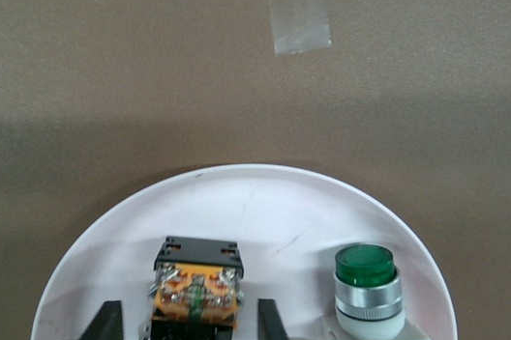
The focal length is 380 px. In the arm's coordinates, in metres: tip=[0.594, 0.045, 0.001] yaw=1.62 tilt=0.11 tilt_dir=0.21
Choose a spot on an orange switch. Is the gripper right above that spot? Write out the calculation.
Orange switch: at (196, 303)
Going straight down, the gripper lands at: (190, 318)
Gap right in the picture ≈ 0.004 m
Gap up in the picture ≈ 0.018 m
Picture right, in the arm's axes = (cos(yaw), sin(yaw)) = (cos(1.62), sin(1.62)) = (-0.049, 0.999)
Picture up, in the arm's axes = (-sin(yaw), cos(yaw)) = (-0.999, -0.049)
Move = gap right × picture right + gap up × picture up = 0.004 × (-0.049, 0.999) + 0.018 × (-0.999, -0.049) = (-0.018, 0.003) m
Target = tip + move = (0.594, 0.045) + (-0.018, 0.003) = (0.576, 0.048) m
Length of the move = √((-0.018)² + 0.003²) = 0.018 m
Lined up (within 0.02 m)? 0.018 < 0.02, so yes
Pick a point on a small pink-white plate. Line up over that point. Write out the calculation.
Small pink-white plate: at (278, 207)
Going straight down, the gripper lands at: (190, 318)
Gap right in the picture ≈ 0.038 m
Gap up in the picture ≈ 0.049 m
Picture right, in the arm's axes = (cos(yaw), sin(yaw)) = (cos(1.62), sin(1.62)) = (-0.049, 0.999)
Picture up, in the arm's axes = (-sin(yaw), cos(yaw)) = (-0.999, -0.049)
Move = gap right × picture right + gap up × picture up = 0.038 × (-0.049, 0.999) + 0.049 × (-0.999, -0.049) = (-0.051, 0.036) m
Target = tip + move = (0.594, 0.045) + (-0.051, 0.036) = (0.543, 0.081) m
Length of the move = √((-0.051)² + 0.036²) = 0.062 m
Lined up to begin with (within 0.02 m)? 0.062 ≥ 0.02, so no
